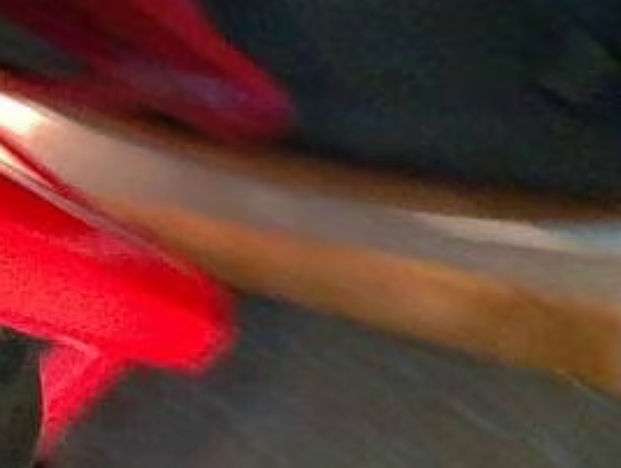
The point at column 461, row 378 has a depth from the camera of 627 millimetres.
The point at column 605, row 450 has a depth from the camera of 608 millimetres.
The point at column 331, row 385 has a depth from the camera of 638 millimetres.
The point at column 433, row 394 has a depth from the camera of 628 millimetres.
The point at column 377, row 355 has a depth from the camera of 637 millimetres.
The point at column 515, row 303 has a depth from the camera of 692 millimetres.
